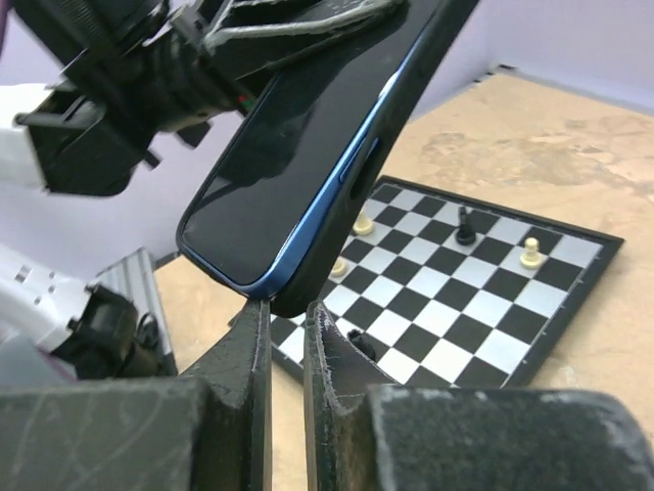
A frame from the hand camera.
Tell me the distance from the camera to the spot at column 272, row 86. Use cm. Just the number.
Answer: 18.0
What's the camera depth reading for the phone case at column 328, row 251 (cm)? Just the number.
Answer: 13.6
Next: the spot at column 529, row 34 or the spot at column 602, row 339, which is closer to the camera?
Answer: spot at column 602, row 339
